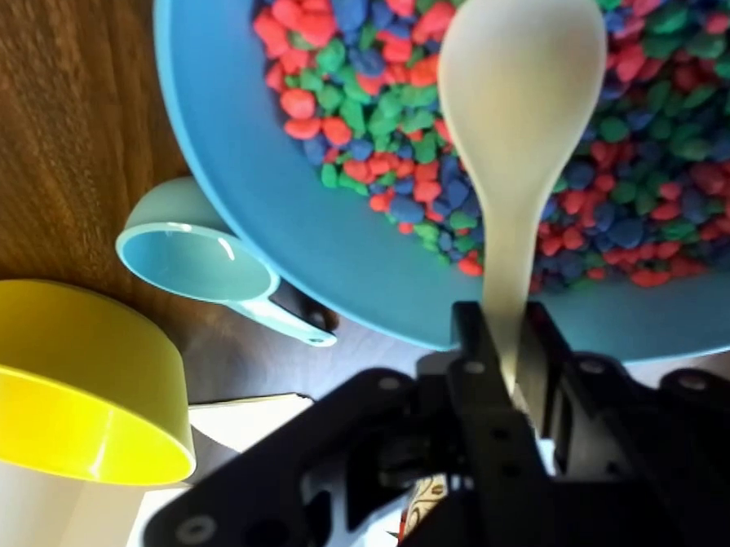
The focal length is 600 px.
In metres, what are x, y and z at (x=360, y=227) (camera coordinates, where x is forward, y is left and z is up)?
(0.187, 0.001, 0.014)

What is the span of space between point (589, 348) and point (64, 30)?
0.653 feet

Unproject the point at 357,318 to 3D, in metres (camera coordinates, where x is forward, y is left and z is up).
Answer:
(0.187, 0.002, -0.014)

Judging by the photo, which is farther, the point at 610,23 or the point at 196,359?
the point at 196,359

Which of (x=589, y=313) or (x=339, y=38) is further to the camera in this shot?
(x=589, y=313)

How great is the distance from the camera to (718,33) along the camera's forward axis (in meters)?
0.13

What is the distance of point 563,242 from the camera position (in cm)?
17.7

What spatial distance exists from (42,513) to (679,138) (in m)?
1.91

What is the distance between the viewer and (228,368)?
15.61 inches

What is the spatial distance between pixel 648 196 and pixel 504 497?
111 millimetres

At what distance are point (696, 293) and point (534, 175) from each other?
7.5 cm

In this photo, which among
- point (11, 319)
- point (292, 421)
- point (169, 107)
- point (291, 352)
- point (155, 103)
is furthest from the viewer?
point (291, 352)

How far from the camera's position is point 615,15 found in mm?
131

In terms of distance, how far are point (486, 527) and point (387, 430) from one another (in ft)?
0.13

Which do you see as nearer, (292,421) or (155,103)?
(292,421)

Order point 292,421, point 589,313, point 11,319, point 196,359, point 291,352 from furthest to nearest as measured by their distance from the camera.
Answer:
point 196,359 → point 291,352 → point 11,319 → point 589,313 → point 292,421

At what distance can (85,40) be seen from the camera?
201 millimetres

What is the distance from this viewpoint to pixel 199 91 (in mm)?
133

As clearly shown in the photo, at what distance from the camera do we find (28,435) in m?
0.41

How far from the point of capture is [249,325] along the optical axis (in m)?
0.34

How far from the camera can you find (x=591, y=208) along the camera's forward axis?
0.547 ft

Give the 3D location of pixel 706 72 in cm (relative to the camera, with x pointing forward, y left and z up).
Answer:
(14.0, -8.2, 4.8)

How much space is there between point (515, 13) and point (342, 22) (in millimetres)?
37
